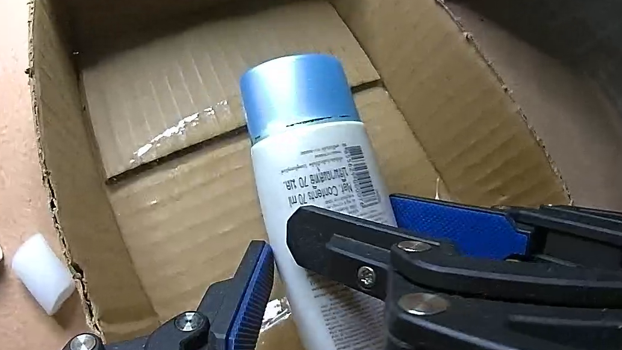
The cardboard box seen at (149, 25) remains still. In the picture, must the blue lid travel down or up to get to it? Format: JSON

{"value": "up"}

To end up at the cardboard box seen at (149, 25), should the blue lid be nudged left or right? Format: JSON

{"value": "left"}

